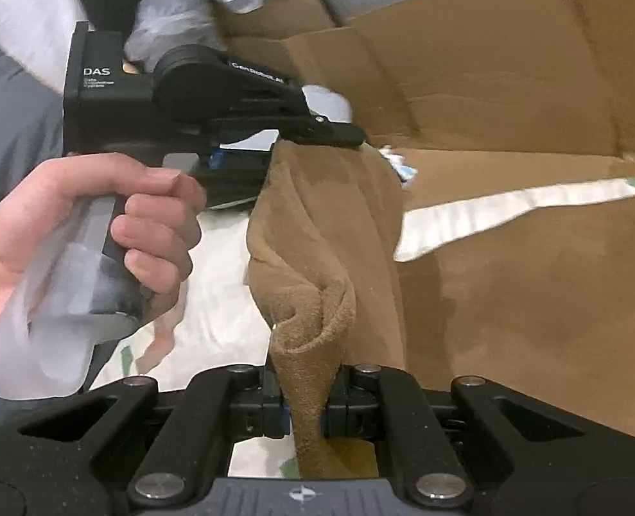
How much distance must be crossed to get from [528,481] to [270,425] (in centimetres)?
5.5

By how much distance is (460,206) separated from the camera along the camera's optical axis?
50.9 centimetres

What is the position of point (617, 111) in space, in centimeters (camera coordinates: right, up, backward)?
(31.5, 14.7, -41.4)

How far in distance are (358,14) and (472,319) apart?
0.421m

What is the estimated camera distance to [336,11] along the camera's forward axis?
62.3cm

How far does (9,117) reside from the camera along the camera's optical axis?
2.048 ft

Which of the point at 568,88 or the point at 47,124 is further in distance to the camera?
the point at 47,124

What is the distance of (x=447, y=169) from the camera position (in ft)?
2.015

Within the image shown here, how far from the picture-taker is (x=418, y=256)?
482 millimetres

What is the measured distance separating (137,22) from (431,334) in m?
0.624

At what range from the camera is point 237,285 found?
570mm

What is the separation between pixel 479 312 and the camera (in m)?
0.375

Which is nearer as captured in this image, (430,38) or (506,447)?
(506,447)

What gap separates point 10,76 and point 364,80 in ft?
1.919

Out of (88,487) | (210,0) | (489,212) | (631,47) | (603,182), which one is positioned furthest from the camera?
(210,0)

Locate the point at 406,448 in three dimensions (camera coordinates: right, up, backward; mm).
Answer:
(14, -29, -69)

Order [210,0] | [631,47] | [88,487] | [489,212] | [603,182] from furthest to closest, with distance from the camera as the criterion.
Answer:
1. [210,0]
2. [489,212]
3. [603,182]
4. [631,47]
5. [88,487]

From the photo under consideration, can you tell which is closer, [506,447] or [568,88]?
[506,447]

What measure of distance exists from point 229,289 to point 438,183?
294 millimetres

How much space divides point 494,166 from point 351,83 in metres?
0.244

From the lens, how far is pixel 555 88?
0.454 meters

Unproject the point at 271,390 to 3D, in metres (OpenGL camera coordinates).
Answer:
(-0.010, -0.028, -0.099)

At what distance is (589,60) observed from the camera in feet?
1.297
